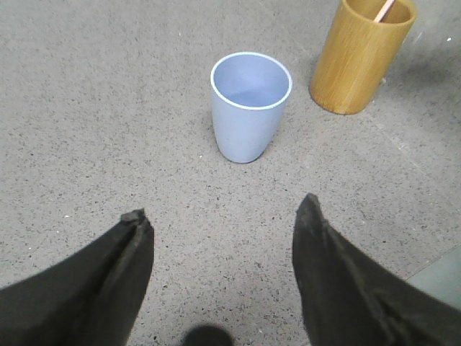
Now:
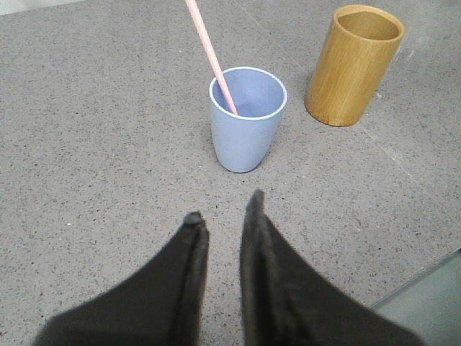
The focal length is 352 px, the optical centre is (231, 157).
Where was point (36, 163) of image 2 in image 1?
[32, 153]
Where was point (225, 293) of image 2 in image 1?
[227, 287]
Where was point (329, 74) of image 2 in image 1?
[335, 60]
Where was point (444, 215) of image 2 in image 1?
[450, 207]
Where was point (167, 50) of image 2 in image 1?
[166, 32]
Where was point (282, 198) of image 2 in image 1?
[285, 190]
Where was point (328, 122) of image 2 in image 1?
[333, 110]
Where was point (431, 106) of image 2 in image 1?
[439, 92]
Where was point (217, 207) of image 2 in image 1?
[218, 199]
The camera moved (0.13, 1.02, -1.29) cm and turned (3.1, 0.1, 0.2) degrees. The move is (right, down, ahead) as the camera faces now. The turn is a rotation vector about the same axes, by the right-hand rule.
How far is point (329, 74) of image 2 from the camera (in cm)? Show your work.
Match in image 1: (335, 60)
Lens distortion: small
With the camera's turn undone = (335, 60) rotated by (-3.1, -0.1, -0.2) degrees = (333, 80)
Shift in y = 80 - 74 = 6 px, too small to triangulate
Depth by eye ≈ 43.5 cm
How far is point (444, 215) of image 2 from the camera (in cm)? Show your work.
Match in image 1: (450, 207)
Lens distortion: small
With the camera's turn undone = (450, 207) rotated by (-3.1, -0.1, -0.2) degrees = (451, 226)
Shift in y = 226 - 215 = 11 px
Pixels from centre = 226 - 157 = 69 px
Depth = (focal length × move down - pixels from centre × move ahead) / shift = (352 × 1.02 - 69 × (-1.29)) / 11 = (359.04 - (-89.01)) / 11 = 448.05 / 11 = 40.7 cm
